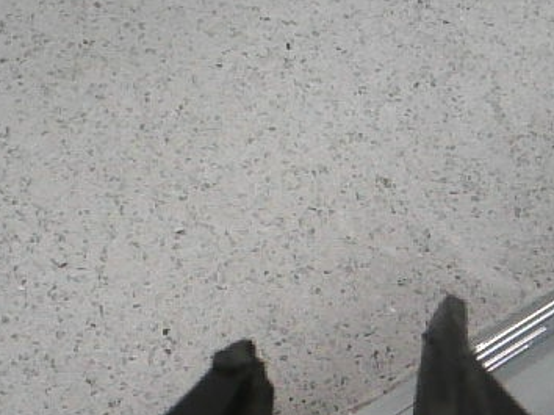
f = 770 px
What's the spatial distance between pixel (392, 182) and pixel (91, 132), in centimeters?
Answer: Approx. 13.2 centimeters.
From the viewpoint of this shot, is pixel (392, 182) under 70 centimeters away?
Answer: Yes.
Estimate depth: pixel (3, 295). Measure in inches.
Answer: Approx. 12.4 inches.
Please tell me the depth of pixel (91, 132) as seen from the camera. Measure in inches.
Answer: Approx. 13.5 inches.
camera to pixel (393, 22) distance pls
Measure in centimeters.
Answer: Approx. 36.4 centimeters.
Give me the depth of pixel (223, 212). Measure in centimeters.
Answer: Approx. 32.7 centimeters.
